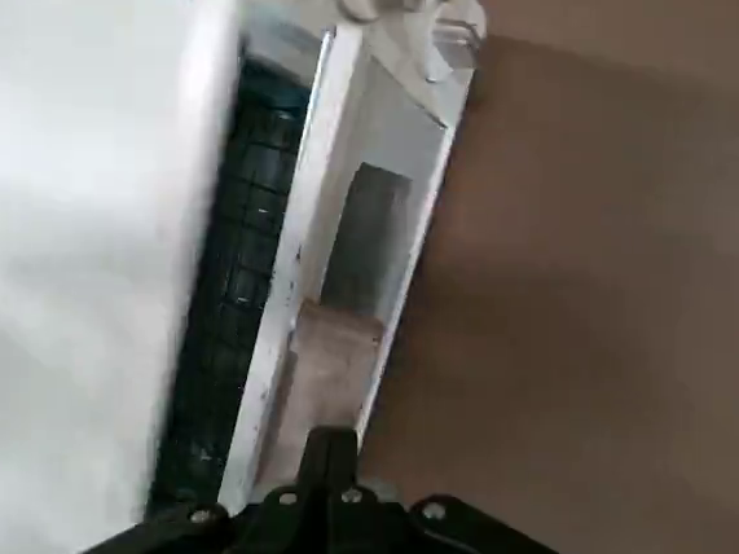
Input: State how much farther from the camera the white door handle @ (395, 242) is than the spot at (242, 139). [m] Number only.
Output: 0.101
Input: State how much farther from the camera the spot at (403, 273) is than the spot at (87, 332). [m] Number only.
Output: 0.120
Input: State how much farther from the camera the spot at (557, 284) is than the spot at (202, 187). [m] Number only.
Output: 0.134
